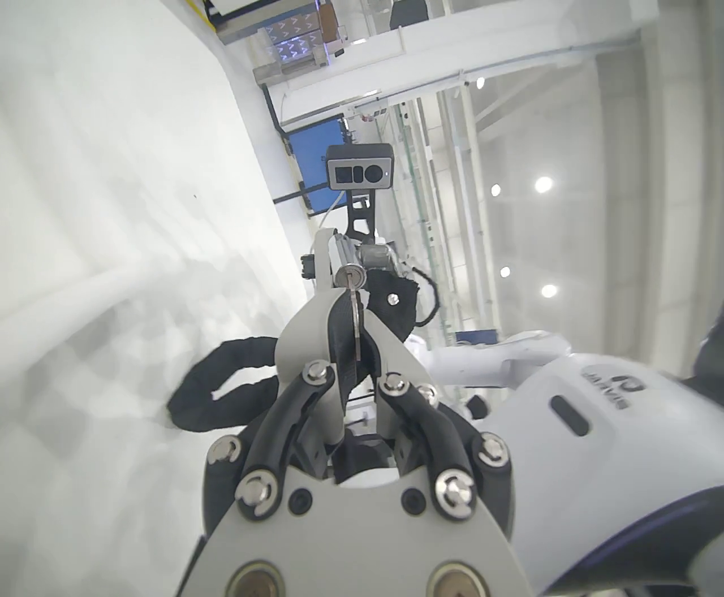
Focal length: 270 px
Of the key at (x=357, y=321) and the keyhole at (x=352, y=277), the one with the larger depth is the keyhole.
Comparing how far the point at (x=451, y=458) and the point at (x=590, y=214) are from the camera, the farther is the point at (x=590, y=214).
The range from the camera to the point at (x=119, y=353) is nineteen centimetres.
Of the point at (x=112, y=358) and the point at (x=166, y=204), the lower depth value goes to the point at (x=112, y=358).
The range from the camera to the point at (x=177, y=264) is twenty-nine centimetres.
